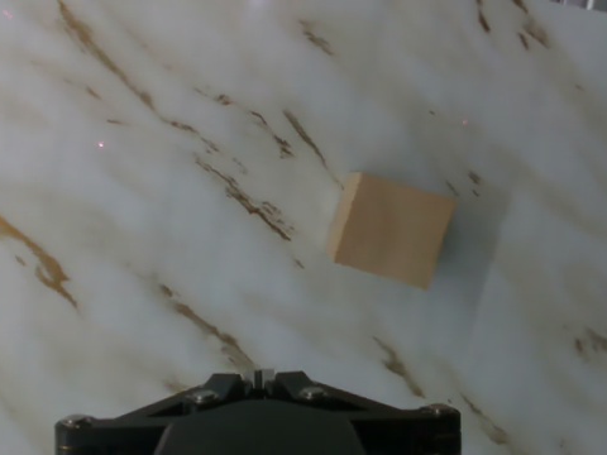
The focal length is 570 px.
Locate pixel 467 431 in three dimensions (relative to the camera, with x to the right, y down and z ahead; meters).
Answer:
(0.118, 0.147, 0.423)

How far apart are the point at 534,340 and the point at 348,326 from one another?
0.437 feet

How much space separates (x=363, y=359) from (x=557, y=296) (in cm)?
14.5

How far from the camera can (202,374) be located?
40.8cm

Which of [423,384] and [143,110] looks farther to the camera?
[423,384]

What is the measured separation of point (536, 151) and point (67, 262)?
34.0 cm

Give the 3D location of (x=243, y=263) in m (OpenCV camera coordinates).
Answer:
(-0.043, 0.026, 0.405)

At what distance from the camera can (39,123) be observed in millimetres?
388

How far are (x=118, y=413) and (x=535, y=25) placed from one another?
1.315ft

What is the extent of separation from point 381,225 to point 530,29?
18.4 centimetres

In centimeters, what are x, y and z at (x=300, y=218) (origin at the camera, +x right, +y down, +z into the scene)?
(-0.2, -0.7, 40.5)

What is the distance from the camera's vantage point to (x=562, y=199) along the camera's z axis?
0.416 m

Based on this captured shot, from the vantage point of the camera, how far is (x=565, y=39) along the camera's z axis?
408 mm

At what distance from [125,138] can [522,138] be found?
0.912 feet

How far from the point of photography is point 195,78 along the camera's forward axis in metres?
0.393

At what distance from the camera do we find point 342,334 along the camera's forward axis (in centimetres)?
41.3

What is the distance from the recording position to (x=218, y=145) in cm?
39.8

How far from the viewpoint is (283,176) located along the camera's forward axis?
15.84 inches

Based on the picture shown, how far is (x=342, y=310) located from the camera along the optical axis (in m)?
0.411

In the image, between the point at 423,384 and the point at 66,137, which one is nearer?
the point at 66,137
